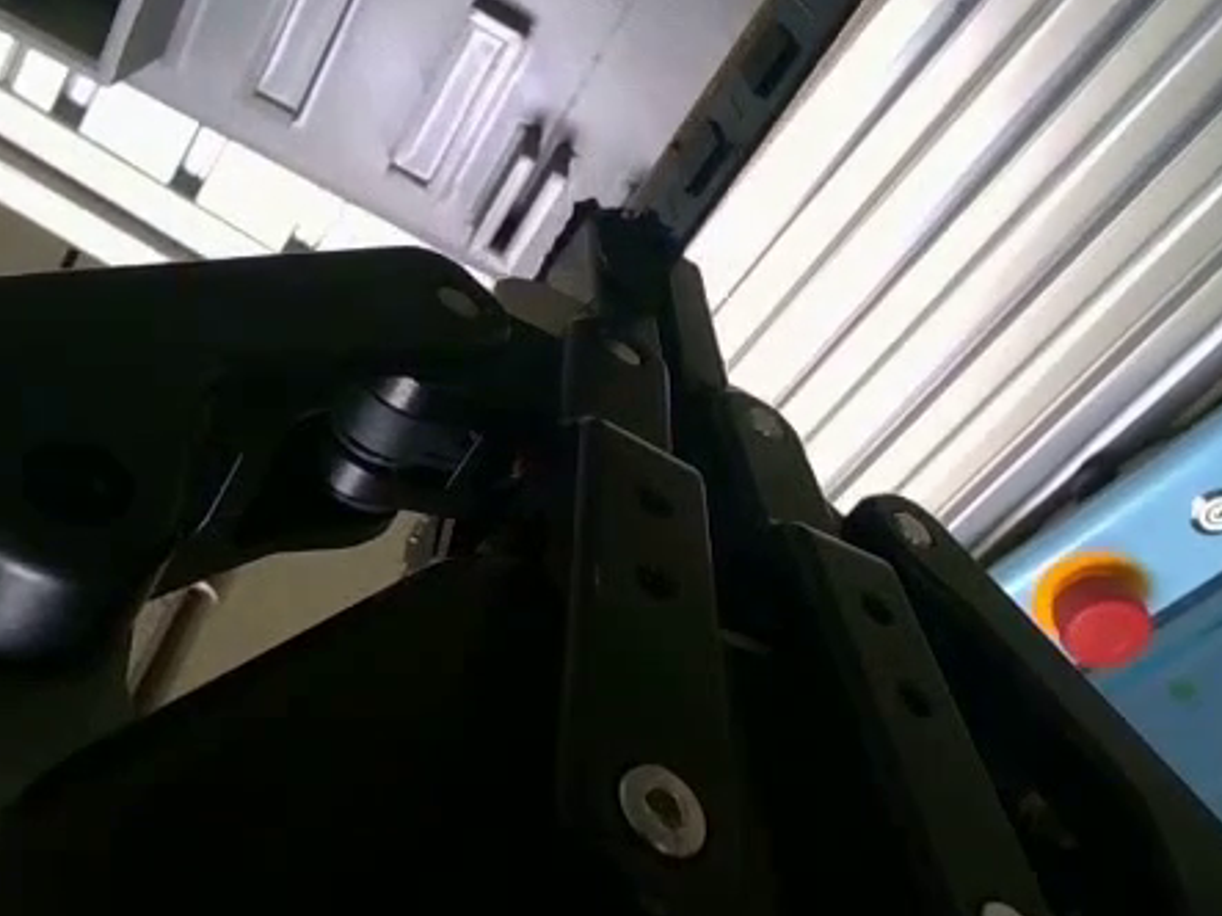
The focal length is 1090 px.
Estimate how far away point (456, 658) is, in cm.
7.8
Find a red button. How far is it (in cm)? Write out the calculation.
Position in the image: (1102, 611)
Endpoints: (1087, 575), (1117, 667)
Span in the image = √((1117 - 1087)² + (667 - 575)²) = 97 px
True span ≈ 3.0 cm
Distance from the camera = focal length × true span / span in the image = 1090 × 3.0 / 97 = 33.7 cm
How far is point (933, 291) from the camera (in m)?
0.35
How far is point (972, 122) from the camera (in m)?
0.32
